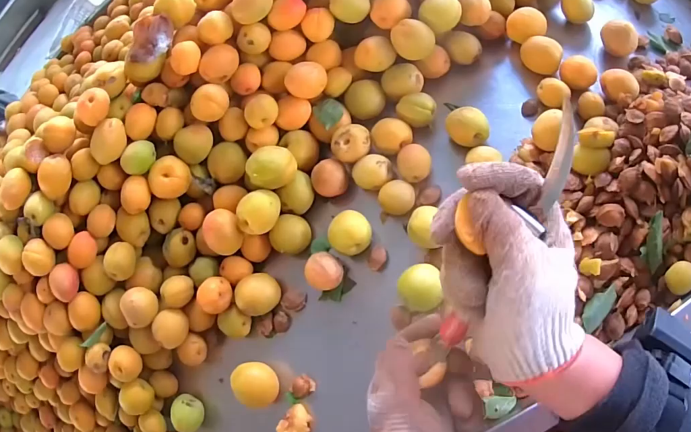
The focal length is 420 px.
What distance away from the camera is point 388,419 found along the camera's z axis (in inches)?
9.57

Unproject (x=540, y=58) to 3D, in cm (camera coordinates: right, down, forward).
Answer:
(20.4, -18.3, 40.0)

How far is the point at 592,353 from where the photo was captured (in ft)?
0.677

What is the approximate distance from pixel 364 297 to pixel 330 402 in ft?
0.381

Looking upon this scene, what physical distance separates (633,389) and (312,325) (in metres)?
0.313

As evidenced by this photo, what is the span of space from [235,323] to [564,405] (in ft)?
1.096

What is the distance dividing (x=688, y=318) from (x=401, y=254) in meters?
0.290

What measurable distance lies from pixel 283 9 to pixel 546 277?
0.371 meters

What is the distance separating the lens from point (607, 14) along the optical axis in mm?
454

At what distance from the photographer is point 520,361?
0.695ft

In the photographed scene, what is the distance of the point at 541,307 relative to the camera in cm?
19.9

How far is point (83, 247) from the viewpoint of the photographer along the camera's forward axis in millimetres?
388

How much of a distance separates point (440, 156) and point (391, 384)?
10.42 inches

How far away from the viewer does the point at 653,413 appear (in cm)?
18.2

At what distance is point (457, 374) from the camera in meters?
0.266

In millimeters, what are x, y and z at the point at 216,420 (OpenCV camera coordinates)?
(-165, 235, 440)

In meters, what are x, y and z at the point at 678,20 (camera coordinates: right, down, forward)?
(0.434, -0.305, 0.393)

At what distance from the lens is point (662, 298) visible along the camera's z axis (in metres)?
0.305
